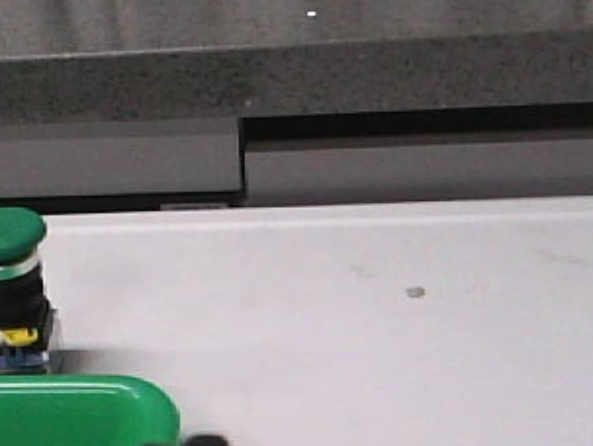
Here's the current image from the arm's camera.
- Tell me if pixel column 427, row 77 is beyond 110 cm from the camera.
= Nope.
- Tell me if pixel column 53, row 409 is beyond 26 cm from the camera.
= Yep.
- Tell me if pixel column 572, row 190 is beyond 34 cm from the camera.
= Yep.
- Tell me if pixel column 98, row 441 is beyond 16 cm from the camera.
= Yep.
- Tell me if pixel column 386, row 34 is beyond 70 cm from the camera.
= Nope.
